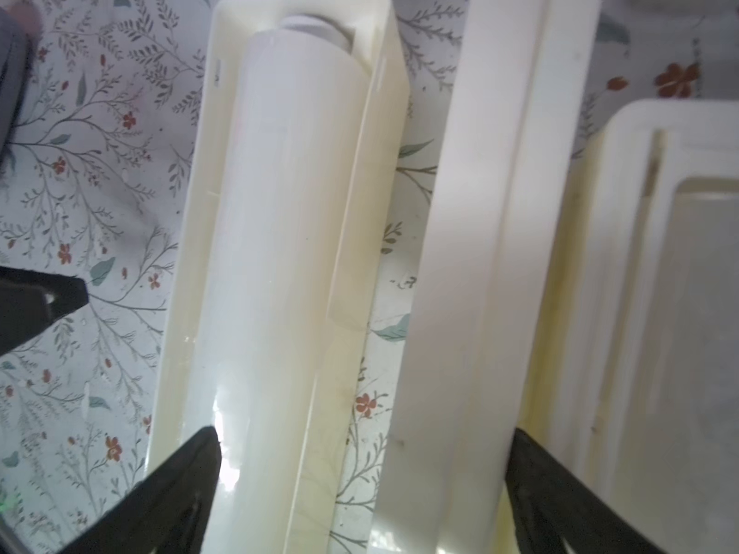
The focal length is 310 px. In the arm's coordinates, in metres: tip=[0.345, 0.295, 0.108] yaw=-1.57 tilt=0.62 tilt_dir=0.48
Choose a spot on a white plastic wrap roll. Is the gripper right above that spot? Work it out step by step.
White plastic wrap roll: at (301, 91)
Going straight down, the gripper lands at: (411, 377)
Gap right in the image ~ -0.034 m
Gap up in the image ~ 0.124 m
Image right, in the arm's axes = (cos(yaw), sin(yaw)) = (cos(-1.57), sin(-1.57)) = (0.001, -1.000)
Image up, in the arm's axes = (-sin(yaw), cos(yaw)) = (1.000, 0.001)
Move = gap right * image right + gap up * image up = -0.034 * (0.001, -1.000) + 0.124 * (1.000, 0.001) = (0.124, 0.034) m
Goal = tip + move = (0.345, 0.295) + (0.124, 0.034) = (0.469, 0.329) m
Length of the move = sqrt(0.124**2 + 0.034**2) = 0.129 m
Lined up (within 0.02 m)? 0.129 >= 0.02, so no
